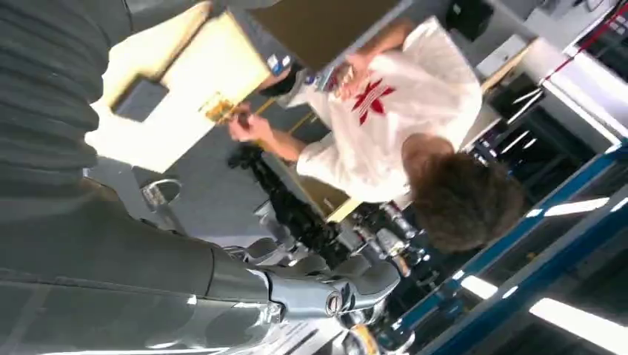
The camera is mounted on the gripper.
Q: How much greater is the camera distance to the point at column 475, row 34 than to the point at column 181, row 26? Answer in a sentence.
A: It's 2.37 metres farther away.
Q: How much greater is the camera distance to the point at column 463, row 25 than to the point at column 201, row 100? Answer in a sentence.
A: It's 2.27 metres farther away.
Q: How much greater is the camera distance to the point at column 390, row 253 than to the point at column 192, row 64? Answer in a sentence.
A: It's 4.09 metres farther away.
Q: How far does the camera sit from the point at column 521, row 282? Answer in a sentence.
A: It's about 3.79 metres away.
Q: how far is the point at column 463, row 25 from the point at column 192, row 64 in real life
Tell me briefly.
A: About 3.04 metres apart.
Q: Measure the straight-line distance from the point at column 201, row 100 to the point at column 390, row 253. Tell me briefly.
A: Approximately 4.38 metres.
